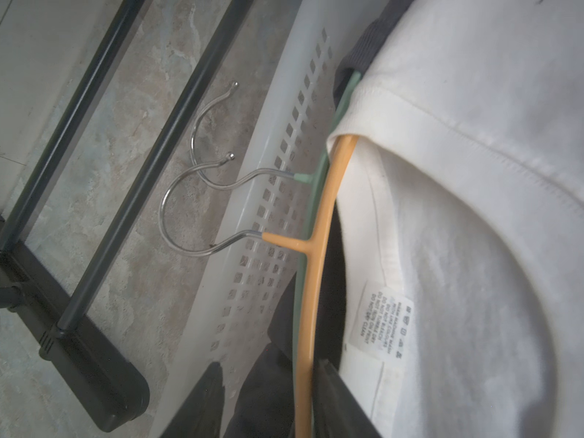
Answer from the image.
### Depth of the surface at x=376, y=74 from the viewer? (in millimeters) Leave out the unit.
110

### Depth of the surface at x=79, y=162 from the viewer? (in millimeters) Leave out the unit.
303

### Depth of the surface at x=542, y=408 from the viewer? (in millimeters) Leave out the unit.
83

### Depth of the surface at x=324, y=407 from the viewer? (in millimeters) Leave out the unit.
73

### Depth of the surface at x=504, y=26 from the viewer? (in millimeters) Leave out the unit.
106

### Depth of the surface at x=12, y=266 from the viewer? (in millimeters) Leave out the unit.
275

